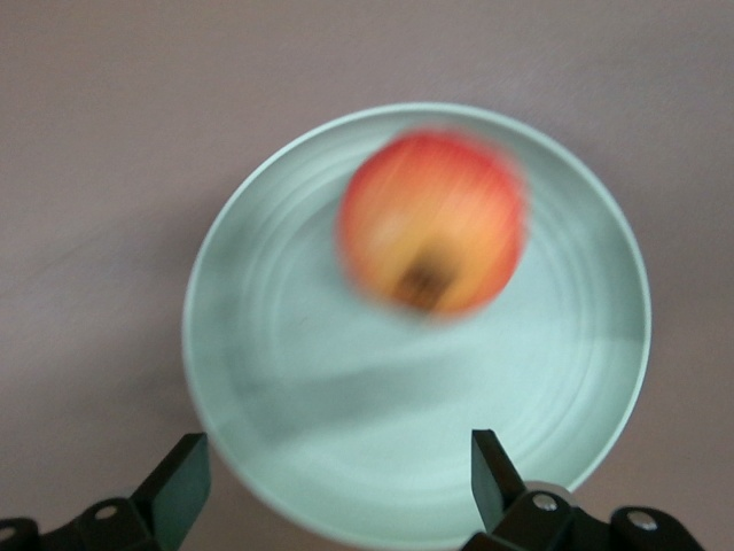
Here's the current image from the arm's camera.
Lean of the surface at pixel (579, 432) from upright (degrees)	58
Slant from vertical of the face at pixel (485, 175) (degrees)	59
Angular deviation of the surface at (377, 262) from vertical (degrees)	59
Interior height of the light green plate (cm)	2
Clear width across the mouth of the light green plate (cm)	22
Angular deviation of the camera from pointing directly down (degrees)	10
